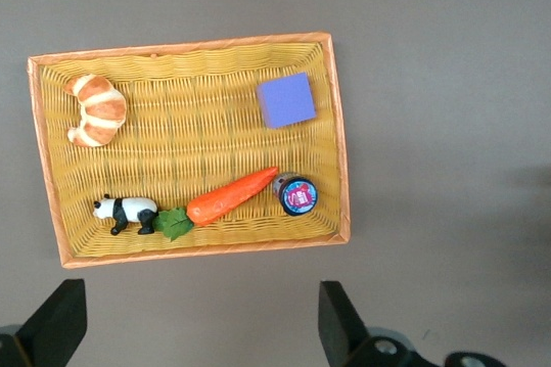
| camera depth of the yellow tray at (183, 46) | 51.1 centimetres |
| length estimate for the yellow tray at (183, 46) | 39.9 centimetres |
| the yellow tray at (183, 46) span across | 27.9 centimetres |
